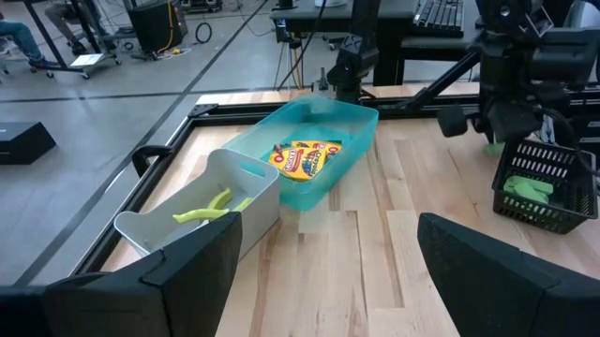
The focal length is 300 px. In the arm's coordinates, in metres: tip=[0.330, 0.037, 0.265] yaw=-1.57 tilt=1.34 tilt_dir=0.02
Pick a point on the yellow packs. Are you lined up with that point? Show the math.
Yellow packs: pixel (304, 157)
Going straight down, the gripper lands: below the image
Offset right in the image: about -0.026 m
Offset up in the image: about 0.389 m
Image right, in the arm's axes = (cos(yaw), sin(yaw)) = (cos(-1.57), sin(-1.57)) = (0.001, -1.000)
Image up, in the arm's axes = (-sin(yaw), cos(yaw)) = (1.000, 0.001)
Move = offset right * image right + offset up * image up = -0.026 * (0.001, -1.000) + 0.389 * (1.000, 0.001) = (0.389, 0.026) m
Target = tip + move = (0.330, 0.037) + (0.389, 0.026) = (0.719, 0.063) m
Length of the move = sqrt(0.389^2 + 0.026^2) = 0.390 m
Lined up (within 0.02 m)? 0.390 >= 0.02, so no
